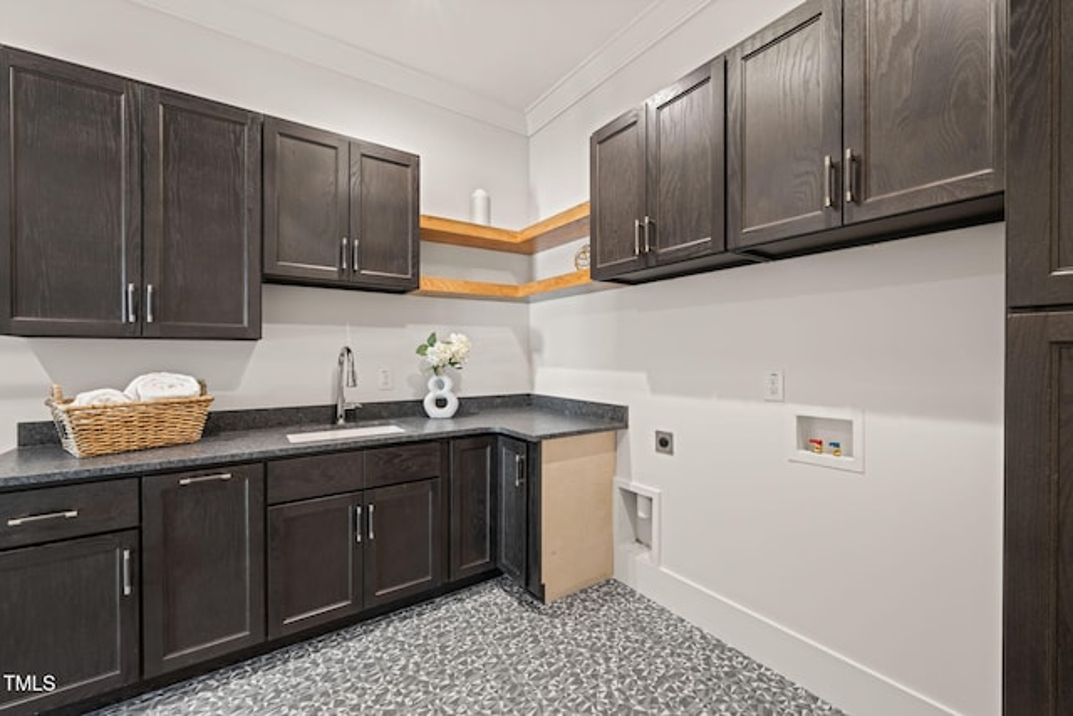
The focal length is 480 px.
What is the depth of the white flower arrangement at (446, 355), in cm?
291.4
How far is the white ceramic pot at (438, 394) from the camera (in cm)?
294.7
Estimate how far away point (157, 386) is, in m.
2.041
